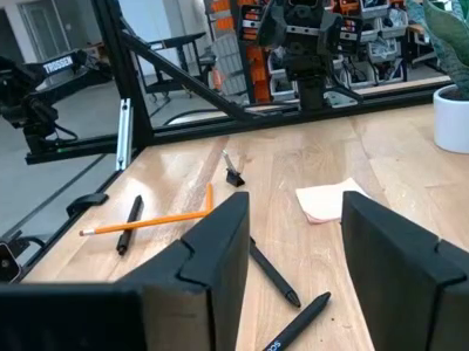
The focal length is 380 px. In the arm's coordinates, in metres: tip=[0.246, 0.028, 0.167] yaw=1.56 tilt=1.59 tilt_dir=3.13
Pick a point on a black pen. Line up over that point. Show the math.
Black pen: at (262, 261)
Spot straight below the gripper: below the image
Gap right in the image ≈ -0.040 m
Gap up in the image ≈ 0.210 m
Image right, in the arm's axes = (cos(yaw), sin(yaw)) = (cos(1.56), sin(1.56)) = (0.011, 1.000)
Image up, in the arm's axes = (-sin(yaw), cos(yaw)) = (-1.000, 0.011)
Move = gap right · image right + gap up · image up = -0.040 · (0.011, 1.000) + 0.210 · (-1.000, 0.011) = (-0.210, -0.038) m
Goal = tip + move = (0.246, 0.028) + (-0.210, -0.038) = (0.036, -0.010) m
Distance to move = √((-0.210)² + (-0.038)²) = 0.213 m
Lined up already (within 0.02 m)? 0.213 ≥ 0.02, so no
